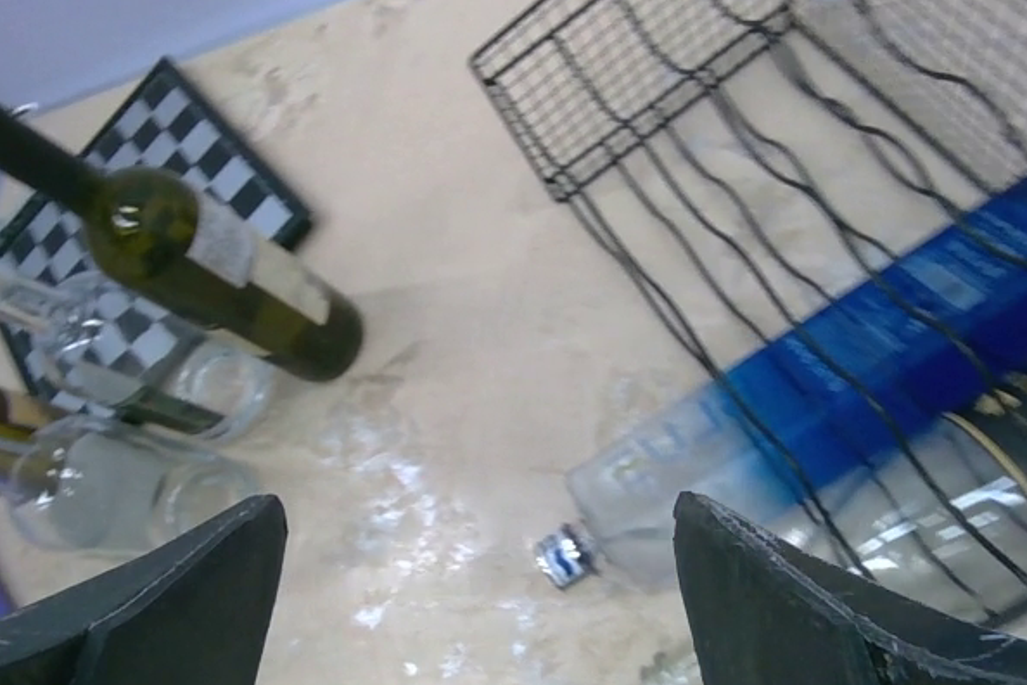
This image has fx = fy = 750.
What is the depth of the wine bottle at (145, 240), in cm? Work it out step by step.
Physical span ≈ 6.9 cm
Edges: (119, 283), (182, 180)
Apparent span = √((182 - 119)² + (283 - 180)²) = 121 px
Distance from the camera = focal length · physical span / apparent span = 750 · 6.9 / 121 = 42.8 cm
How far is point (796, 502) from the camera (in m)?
0.374
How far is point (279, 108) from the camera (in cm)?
70.0
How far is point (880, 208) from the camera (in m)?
0.445
